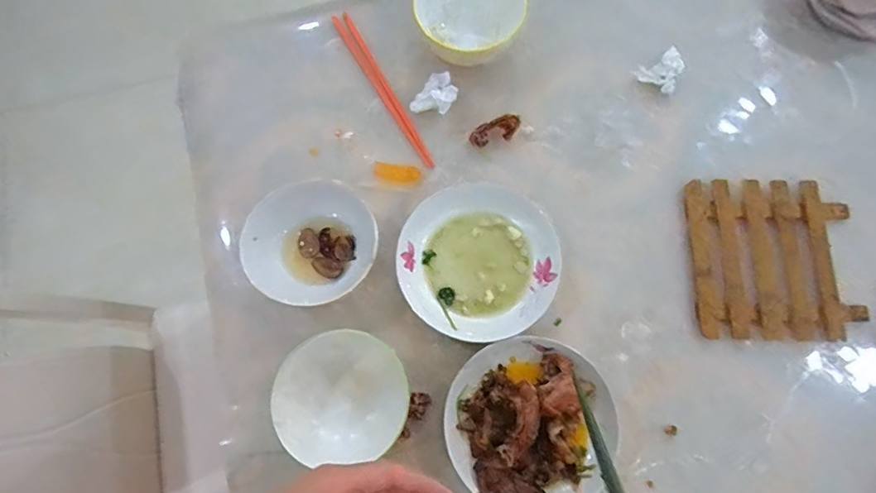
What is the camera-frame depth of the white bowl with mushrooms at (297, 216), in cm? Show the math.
Opposite edges: (238, 243), (378, 243)
True span across the line of sight: about 14.9 cm
Apparent span = 378 - 238 = 140 px
Focal length: about 500 px
Depth = focal length * true span / apparent span = 500 * 14.9 / 140 = 53.2 cm
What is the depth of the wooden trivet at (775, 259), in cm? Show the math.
Opposite edges: (695, 308), (868, 308)
True span across the line of sight: about 18.8 cm
Apparent span = 868 - 695 = 173 px
Depth = focal length * true span / apparent span = 500 * 18.8 / 173 = 54.3 cm
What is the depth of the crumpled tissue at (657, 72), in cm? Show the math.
Opposite edges: (636, 80), (679, 52)
True span across the line of sight: about 6.3 cm
Apparent span = sqrt((679 - 636)^2 + (80 - 52)^2) = 51 px
Depth = focal length * true span / apparent span = 500 * 6.3 / 51 = 61.8 cm
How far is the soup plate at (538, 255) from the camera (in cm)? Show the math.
Opposite edges: (395, 262), (562, 262)
True span across the line of sight: about 18.1 cm
Apparent span = 562 - 395 = 167 px
Depth = focal length * true span / apparent span = 500 * 18.1 / 167 = 54.2 cm
